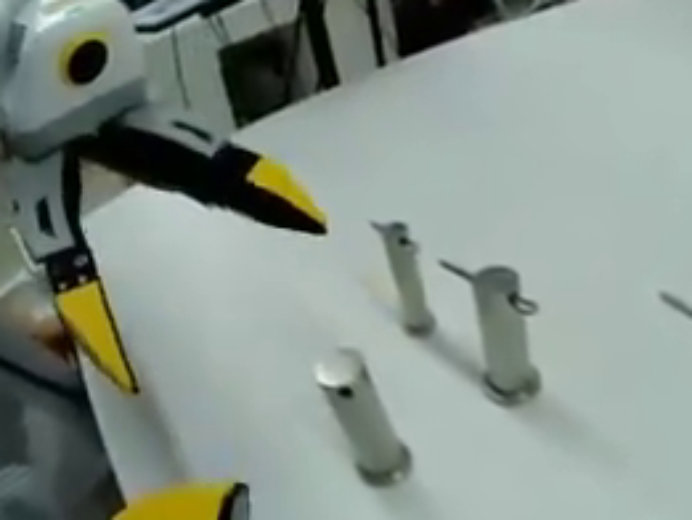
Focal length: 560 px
pixel (x=515, y=27) distance to camera	78.0 cm
pixel (x=396, y=189) distance to camera	43.6 cm
pixel (x=634, y=112) distance to camera	45.2 cm
pixel (x=566, y=396) distance to camera	23.5 cm
